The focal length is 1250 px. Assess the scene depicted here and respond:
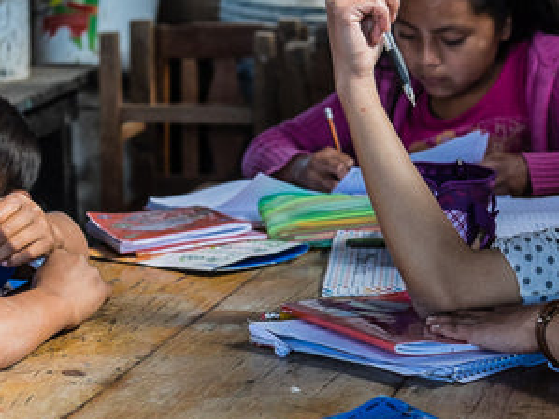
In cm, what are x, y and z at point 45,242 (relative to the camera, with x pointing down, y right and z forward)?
(5, -34, 183)

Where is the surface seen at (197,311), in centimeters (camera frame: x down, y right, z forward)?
(14, -11, 173)

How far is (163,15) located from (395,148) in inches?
159

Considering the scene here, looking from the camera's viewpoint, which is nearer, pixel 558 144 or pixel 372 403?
pixel 372 403

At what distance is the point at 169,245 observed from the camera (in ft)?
6.88

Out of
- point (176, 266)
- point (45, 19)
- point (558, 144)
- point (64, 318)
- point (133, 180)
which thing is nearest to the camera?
point (64, 318)

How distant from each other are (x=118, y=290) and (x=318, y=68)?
1.84m

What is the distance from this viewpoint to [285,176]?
8.82ft

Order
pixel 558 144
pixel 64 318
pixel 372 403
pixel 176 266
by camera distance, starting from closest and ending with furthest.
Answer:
pixel 372 403
pixel 64 318
pixel 176 266
pixel 558 144

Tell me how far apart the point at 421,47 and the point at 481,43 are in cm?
13

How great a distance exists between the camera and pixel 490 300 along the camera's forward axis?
5.35ft

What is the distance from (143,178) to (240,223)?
1.94m

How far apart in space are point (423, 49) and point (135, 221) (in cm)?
79

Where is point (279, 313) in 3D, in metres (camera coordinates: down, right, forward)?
(0.14, 0.00, 1.65)

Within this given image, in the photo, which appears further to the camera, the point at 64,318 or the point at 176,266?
the point at 176,266

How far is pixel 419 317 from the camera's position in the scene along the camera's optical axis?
1.62 m

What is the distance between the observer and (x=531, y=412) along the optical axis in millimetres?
1298

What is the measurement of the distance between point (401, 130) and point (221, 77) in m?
2.08

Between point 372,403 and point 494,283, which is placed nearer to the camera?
point 372,403

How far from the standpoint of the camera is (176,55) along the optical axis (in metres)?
3.85

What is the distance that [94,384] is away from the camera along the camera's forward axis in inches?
55.5

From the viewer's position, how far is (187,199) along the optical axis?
246 centimetres

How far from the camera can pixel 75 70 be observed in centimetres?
492
